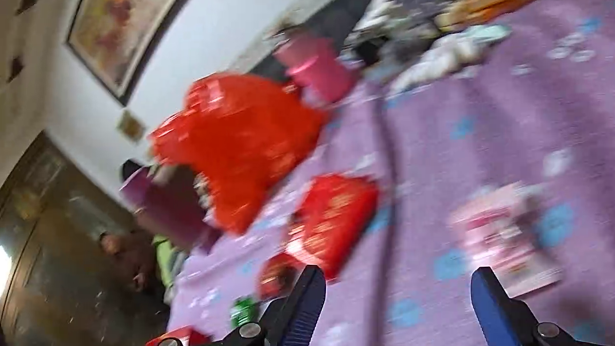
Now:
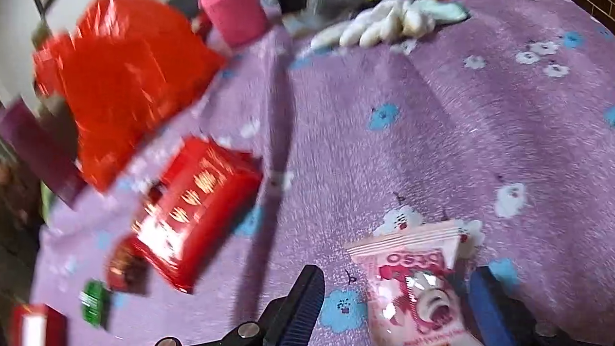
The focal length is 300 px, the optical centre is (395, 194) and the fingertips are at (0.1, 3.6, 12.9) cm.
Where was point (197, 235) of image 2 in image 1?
[337, 240]
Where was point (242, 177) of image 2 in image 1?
[367, 194]
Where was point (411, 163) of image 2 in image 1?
[488, 155]
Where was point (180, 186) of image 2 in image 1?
[318, 210]
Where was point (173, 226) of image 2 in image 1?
[318, 238]
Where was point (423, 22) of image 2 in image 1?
[474, 48]
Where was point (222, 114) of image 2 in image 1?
[338, 155]
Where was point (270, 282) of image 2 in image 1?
[397, 259]
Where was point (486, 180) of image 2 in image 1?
[540, 153]
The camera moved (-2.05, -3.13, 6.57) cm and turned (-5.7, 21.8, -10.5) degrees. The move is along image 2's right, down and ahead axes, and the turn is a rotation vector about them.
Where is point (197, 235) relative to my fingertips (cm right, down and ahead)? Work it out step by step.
Same point in image 1: (337, 240)
Lens distortion: too large to triangulate
Depth ≈ 16.5 cm
Right of the camera ≈ -13.1 cm
Down from the camera ≈ 2.7 cm
Offset = (right, down, depth) − fingertips = (-13.1, 2.7, 16.5) − (0.1, 3.6, 12.9) = (-13.2, -0.9, 3.6) cm
Between the fingers? no
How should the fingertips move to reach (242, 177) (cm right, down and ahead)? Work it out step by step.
Same point in image 1: (367, 194)
Lens distortion: large, but it mostly cancels out here
Corrected for the turn = (367, 194) rotated by (5.7, -21.8, 10.5) degrees = (245, 145)
Shift in y = 145 − 177 = -32 px
Pixels from centre = 145 − 194 = -49 px
Depth = (focal length × move down − pixels from centre × move ahead) ÷ shift = (300 × (-3.13) − (-49) × 6.57) ÷ (-32) = (-939 − (-321.93)) ÷ (-32) = -617.07 ÷ (-32) = 19.3 cm
Right of the camera ≈ -10.9 cm
Down from the camera ≈ -1.2 cm
Offset = (right, down, depth) − fingertips = (-10.9, -1.2, 19.3) − (0.1, 3.6, 12.9) = (-11.0, -4.8, 6.4) cm
Between the fingers? no
